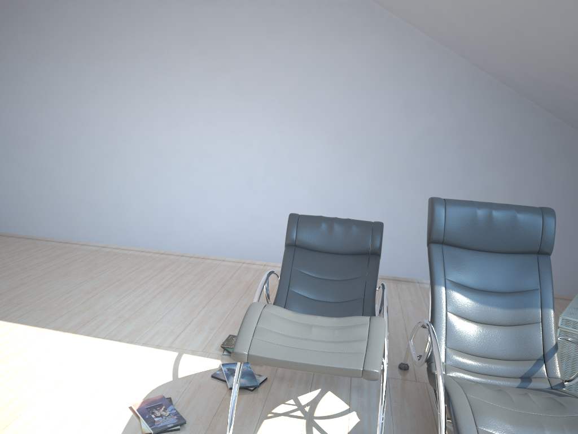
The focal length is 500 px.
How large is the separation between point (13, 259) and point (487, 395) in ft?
16.3

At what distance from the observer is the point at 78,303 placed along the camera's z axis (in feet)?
14.0

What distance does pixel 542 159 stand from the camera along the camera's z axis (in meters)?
5.17

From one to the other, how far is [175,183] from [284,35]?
6.75ft

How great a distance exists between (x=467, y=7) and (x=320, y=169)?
2336 millimetres

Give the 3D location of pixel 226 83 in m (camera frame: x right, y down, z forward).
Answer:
(-0.69, -1.47, 5.52)

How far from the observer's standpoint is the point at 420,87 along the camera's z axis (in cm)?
523

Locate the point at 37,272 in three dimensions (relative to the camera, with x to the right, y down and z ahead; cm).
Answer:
(-251, 55, 500)

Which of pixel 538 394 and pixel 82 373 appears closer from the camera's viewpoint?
pixel 538 394

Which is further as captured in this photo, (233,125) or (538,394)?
(233,125)

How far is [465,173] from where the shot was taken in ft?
17.4

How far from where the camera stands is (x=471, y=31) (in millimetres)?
4107

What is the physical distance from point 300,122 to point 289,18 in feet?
3.57

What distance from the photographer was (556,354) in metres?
2.71

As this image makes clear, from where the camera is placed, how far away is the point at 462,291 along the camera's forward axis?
293cm

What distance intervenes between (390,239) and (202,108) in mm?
2563

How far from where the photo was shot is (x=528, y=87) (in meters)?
4.67

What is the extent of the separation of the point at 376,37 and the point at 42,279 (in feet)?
13.5

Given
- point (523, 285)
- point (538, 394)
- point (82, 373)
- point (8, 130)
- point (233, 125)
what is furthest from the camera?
point (8, 130)

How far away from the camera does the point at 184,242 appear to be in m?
5.91

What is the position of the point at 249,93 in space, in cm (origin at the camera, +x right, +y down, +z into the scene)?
(-44, -135, 550)

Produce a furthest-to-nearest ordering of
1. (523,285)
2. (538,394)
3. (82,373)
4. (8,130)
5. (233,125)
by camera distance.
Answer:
(8,130) → (233,125) → (82,373) → (523,285) → (538,394)

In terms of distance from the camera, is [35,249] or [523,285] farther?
[35,249]
